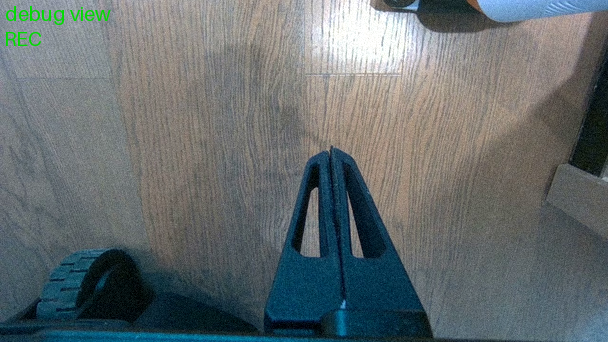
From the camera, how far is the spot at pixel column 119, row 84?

402 mm.

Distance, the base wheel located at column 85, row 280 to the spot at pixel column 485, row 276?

613 mm.

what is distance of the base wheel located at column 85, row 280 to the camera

393 mm.

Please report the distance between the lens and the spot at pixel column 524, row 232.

488 mm.

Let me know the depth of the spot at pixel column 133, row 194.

458 mm.

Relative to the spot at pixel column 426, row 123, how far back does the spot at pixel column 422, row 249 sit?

74 mm.

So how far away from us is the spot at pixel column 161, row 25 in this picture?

377 mm.

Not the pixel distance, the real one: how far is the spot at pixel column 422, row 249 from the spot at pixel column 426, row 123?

210 mm.

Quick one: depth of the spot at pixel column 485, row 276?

518 mm.

